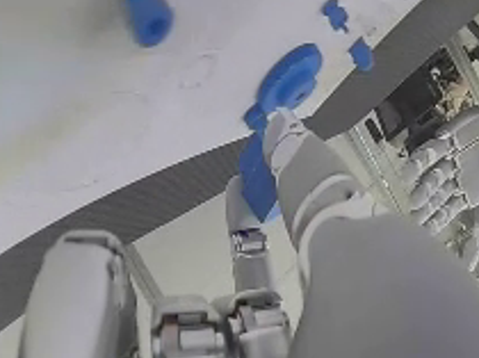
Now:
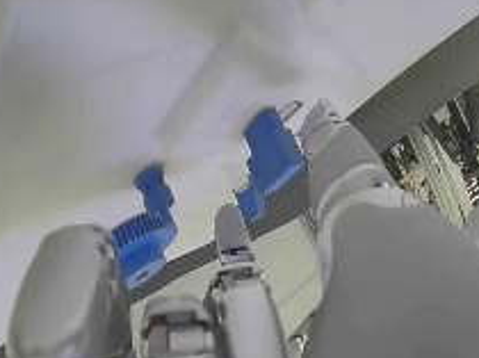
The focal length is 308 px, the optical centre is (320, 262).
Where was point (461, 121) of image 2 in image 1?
out of view
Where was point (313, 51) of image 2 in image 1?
out of view
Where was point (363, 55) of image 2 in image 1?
out of view
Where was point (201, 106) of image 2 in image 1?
out of view
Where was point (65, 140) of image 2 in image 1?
out of view
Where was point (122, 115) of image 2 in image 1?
out of view
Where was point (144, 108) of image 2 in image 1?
out of view
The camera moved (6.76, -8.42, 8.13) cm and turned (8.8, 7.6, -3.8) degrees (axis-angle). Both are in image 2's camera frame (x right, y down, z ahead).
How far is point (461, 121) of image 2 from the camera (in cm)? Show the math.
In image 1: out of view, so can't triangulate
Depth by eye ≈ 70.4 cm
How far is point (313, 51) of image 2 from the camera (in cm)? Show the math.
In image 1: out of view, so can't triangulate
Depth by eye ≈ 12.1 cm
